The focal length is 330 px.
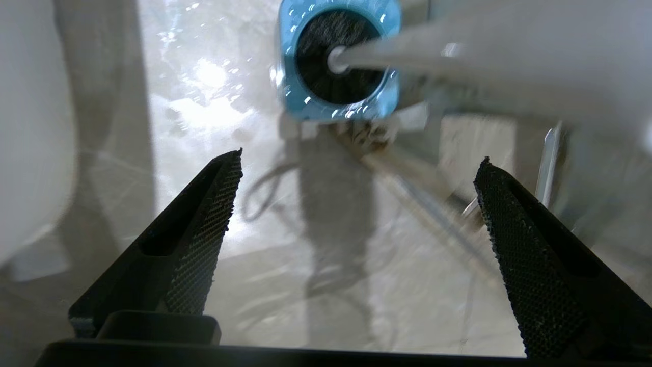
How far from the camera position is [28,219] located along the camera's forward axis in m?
0.381

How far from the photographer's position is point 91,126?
0.411m

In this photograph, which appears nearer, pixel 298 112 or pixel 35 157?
pixel 298 112

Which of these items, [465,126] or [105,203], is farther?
[105,203]

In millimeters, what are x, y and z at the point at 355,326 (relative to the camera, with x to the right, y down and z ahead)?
(51, 251, 583)

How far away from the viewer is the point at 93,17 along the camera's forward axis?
1.244 feet

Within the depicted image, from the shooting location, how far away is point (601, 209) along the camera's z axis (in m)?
0.134

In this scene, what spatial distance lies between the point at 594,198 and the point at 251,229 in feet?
1.388

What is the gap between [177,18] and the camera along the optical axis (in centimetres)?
39.5

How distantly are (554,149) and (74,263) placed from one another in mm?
566

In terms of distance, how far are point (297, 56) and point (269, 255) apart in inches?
12.90

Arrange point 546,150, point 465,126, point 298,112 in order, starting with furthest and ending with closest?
point 298,112 → point 465,126 → point 546,150

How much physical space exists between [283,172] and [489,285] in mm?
437

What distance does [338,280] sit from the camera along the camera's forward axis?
54.7 centimetres

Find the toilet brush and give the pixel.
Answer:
(397,53)

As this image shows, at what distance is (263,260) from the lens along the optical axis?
20.08 inches

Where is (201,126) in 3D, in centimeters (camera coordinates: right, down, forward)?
(-16.4, -7.7, 43.5)

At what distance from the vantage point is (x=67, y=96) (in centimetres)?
39.4
